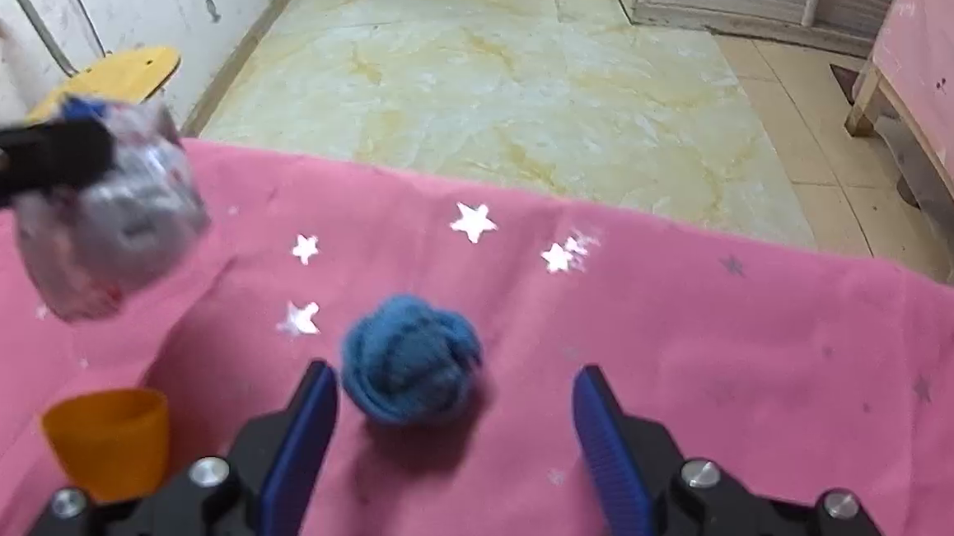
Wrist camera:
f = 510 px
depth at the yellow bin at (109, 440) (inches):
4
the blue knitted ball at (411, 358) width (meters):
0.04
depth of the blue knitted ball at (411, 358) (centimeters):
12
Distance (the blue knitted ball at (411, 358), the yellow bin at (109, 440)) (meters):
0.09
